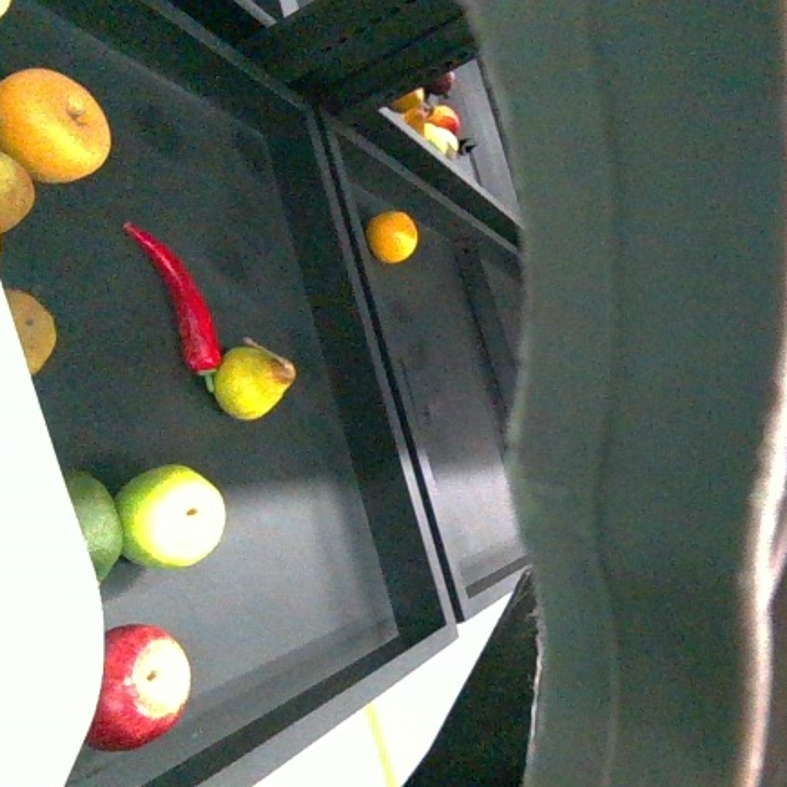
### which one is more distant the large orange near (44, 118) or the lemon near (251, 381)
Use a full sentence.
As for the large orange near (44, 118) and the lemon near (251, 381), the farther away is the lemon.

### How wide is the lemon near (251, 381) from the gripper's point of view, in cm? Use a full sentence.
The span of the lemon near (251, 381) from edge to edge is 6.3 centimeters.

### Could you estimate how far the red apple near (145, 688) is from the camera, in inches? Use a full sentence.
Seen from the camera, the red apple near (145, 688) lies at a depth of 18.3 inches.

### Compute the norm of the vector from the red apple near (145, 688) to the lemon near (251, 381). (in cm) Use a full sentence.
The vector from the red apple near (145, 688) to the lemon near (251, 381) has a length of 30.5 centimeters.

